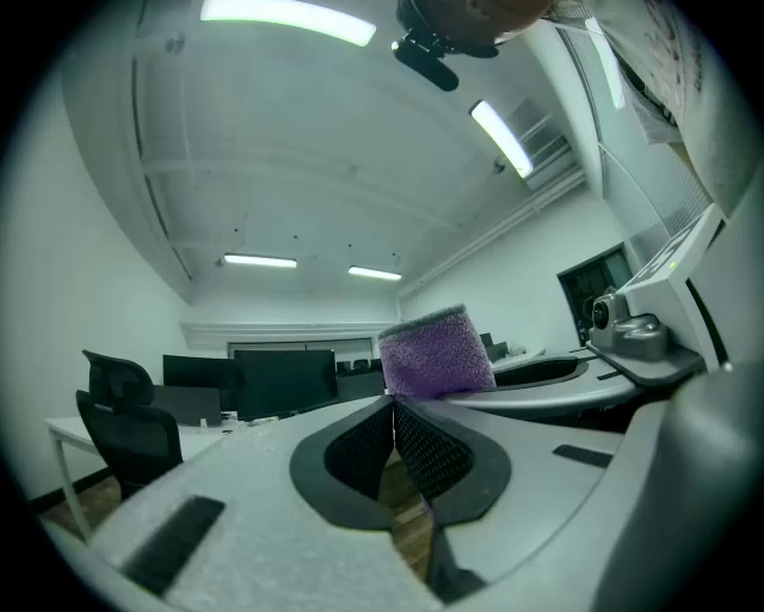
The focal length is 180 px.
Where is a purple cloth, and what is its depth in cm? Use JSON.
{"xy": [433, 355], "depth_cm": 10.3}
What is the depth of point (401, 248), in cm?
389.3
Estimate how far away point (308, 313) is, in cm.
399.6
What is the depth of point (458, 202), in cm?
287.9
